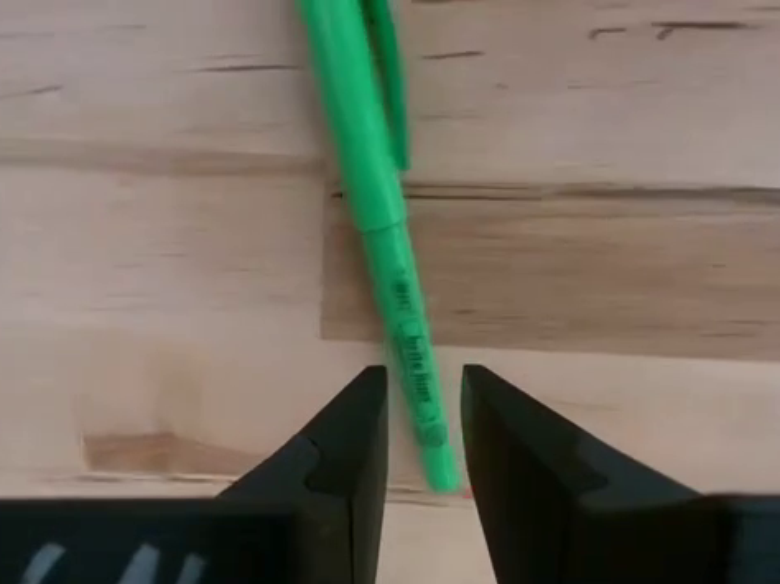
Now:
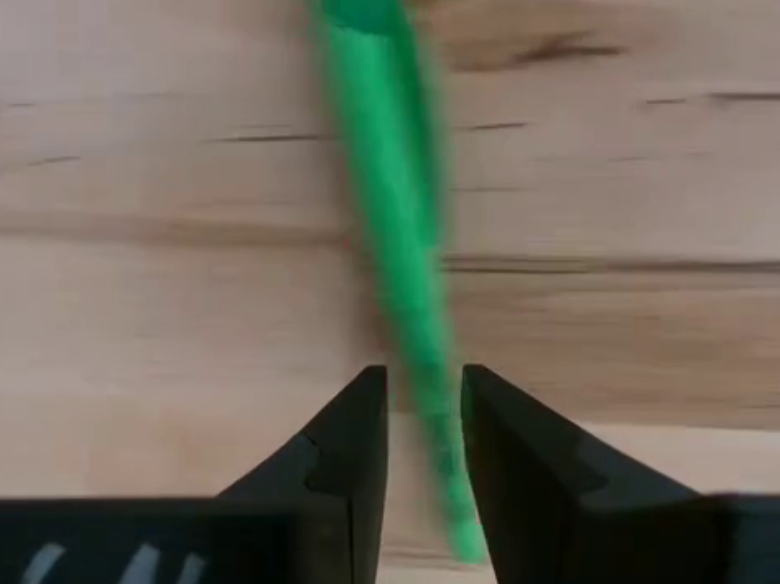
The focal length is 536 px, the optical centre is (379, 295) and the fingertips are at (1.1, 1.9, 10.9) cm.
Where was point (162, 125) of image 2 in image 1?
[142, 57]
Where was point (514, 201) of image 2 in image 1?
[474, 128]
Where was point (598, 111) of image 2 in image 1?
[549, 40]
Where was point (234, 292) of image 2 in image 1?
[217, 220]
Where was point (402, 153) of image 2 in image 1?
[372, 95]
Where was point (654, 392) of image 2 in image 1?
[615, 321]
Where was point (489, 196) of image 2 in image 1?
[449, 123]
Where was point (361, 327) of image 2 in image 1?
[338, 255]
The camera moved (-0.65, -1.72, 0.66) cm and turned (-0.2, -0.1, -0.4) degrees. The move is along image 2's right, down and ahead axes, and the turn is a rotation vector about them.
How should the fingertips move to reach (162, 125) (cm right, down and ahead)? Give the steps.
Same point in image 1: (142, 57)
Lens distortion: small
Without the rotation = (142, 57) rotated by (0.2, 0.1, 0.4) degrees = (144, 53)
Parallax in y = 53 - 125 = -72 px
Pixels from centre = 53 - 295 = -242 px
Depth = (focal length * move down - pixels from centre * move ahead) / parallax = (536 * (-1.72) - (-242) * 0.66) / (-72) = (-921.92 - (-159.72)) / (-72) = -762.2 / (-72) = 10.6 cm
Right of the camera = (x - centre x) * depth / focal length = (162 - 379) * 10.6 / 536 = -4.3 cm
Down from the camera = (y - centre y) * depth / focal length = (125 - 295) * 10.6 / 536 = -3.4 cm
From the fingertips = (right, down, depth) - fingertips = (-4.3, -3.4, 10.6) - (1.1, 1.9, 10.9) = (-5.4, -5.3, -0.3) cm
Is that point where the fingertips would close? no
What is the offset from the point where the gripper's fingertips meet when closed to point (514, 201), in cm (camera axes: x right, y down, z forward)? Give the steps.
Same point in image 1: (474, 128)
Lens distortion: small
Without the rotation = (474, 128) rotated by (0.2, 0.1, 0.4) degrees = (476, 127)
Parallax in y = 127 - 201 = -74 px
Pixels from centre = 127 - 295 = -168 px
Depth = (focal length * move down - pixels from centre * move ahead) / parallax = (536 * (-1.72) - (-168) * 0.66) / (-74) = (-921.92 - (-110.88)) / (-74) = -811.04 / (-74) = 11.0 cm
Right of the camera = (x - centre x) * depth / focal length = (514 - 379) * 11.0 / 536 = 2.8 cm
Down from the camera = (y - centre y) * depth / focal length = (201 - 295) * 11.0 / 536 = -1.9 cm
From the fingertips = (right, down, depth) - fingertips = (2.8, -1.9, 11.0) - (1.1, 1.9, 10.9) = (1.7, -3.8, 0.1) cm
Is that point where the fingertips would close? no
